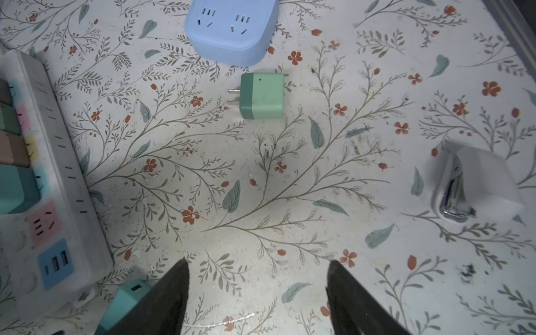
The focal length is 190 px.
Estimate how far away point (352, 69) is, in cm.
21.1
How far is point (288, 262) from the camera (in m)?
0.183
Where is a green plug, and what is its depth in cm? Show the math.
Location: (262, 95)
Opposite edges: (239, 96), (284, 95)
Size in pixels = sqrt((284 - 239)^2 + (96 - 95)^2) = 45 px
True size: about 4.6 cm
Distance = focal length * true size / size in pixels = 190 * 4.6 / 45 = 19.4 cm
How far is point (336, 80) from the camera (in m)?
0.211
